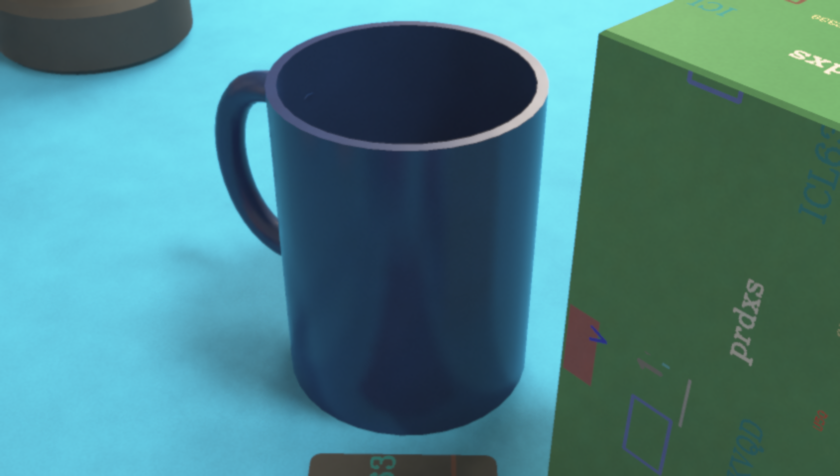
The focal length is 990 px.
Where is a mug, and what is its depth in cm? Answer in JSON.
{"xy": [398, 220], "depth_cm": 24.9}
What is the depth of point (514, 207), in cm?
26.3
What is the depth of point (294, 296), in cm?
28.8
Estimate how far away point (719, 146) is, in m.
0.167
